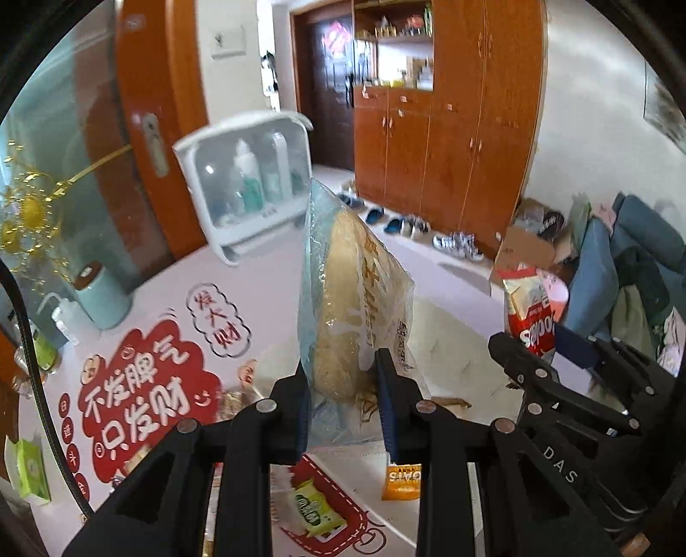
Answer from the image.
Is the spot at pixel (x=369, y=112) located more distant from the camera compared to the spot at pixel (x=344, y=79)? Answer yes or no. No
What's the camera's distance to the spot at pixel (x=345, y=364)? Its depth is about 8.5 cm.
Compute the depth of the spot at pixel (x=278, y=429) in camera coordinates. Depth: 6.8 cm.
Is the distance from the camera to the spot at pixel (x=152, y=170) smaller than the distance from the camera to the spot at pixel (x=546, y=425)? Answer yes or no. No
